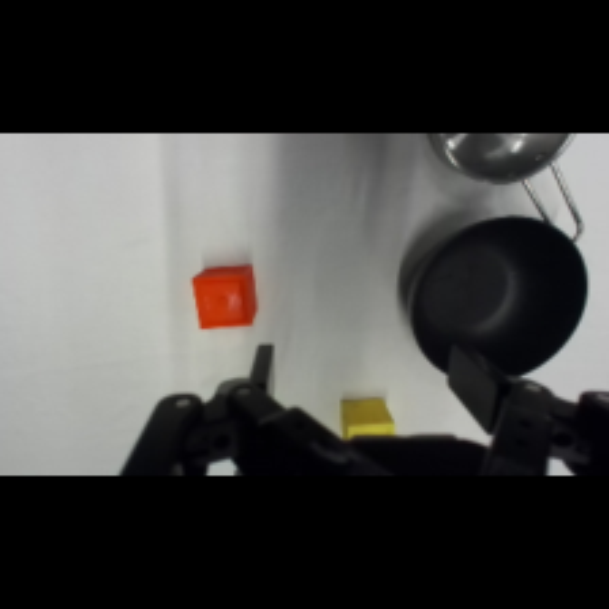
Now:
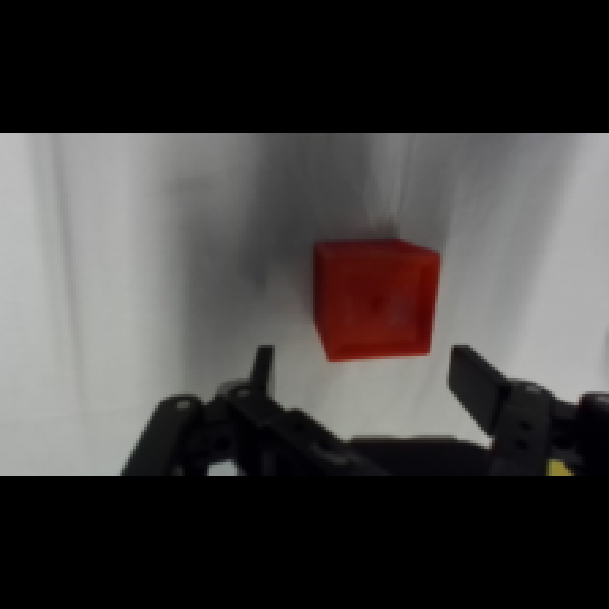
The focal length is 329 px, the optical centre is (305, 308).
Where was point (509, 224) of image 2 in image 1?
[315, 255]
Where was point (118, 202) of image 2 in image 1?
[108, 253]
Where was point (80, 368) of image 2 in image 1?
[93, 338]
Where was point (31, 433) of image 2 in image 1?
[69, 375]
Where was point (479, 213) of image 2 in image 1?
[296, 250]
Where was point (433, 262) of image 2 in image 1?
[245, 279]
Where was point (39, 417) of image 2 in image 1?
[73, 365]
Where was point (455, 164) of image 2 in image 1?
[277, 226]
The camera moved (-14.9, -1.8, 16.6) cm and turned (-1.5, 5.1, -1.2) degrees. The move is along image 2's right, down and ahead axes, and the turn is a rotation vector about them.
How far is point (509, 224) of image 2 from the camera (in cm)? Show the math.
Same point in image 1: (315, 255)
Lens distortion: small
Without the rotation = (315, 255) rotated by (1.5, -5.1, 1.2) degrees = (287, 246)
Parallax in x = 287 − 509 = -222 px
Pixels from centre = 287 − 305 = -18 px
Depth = (focal length × move right − pixels from centre × move ahead) ÷ parallax = (329 × (-14.9) − (-18) × 16.6) ÷ (-222) = (-4902.1 − (-298.8)) ÷ (-222) = -4603.3 ÷ (-222) = 20.7 cm
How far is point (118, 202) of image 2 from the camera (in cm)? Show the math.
Same point in image 1: (108, 253)
Lens distortion: small
Without the rotation = (108, 253) rotated by (1.5, -5.1, 1.2) degrees = (66, 236)
Parallax in x = 66 − 118 = -52 px
Pixels from centre = 66 − 305 = -239 px
Depth = (focal length × move right − pixels from centre × move ahead) ÷ parallax = (329 × (-14.9) − (-239) × 16.6) ÷ (-52) = (-4902.1 − (-3967.4)) ÷ (-52) = -934.7 ÷ (-52) = 18.0 cm
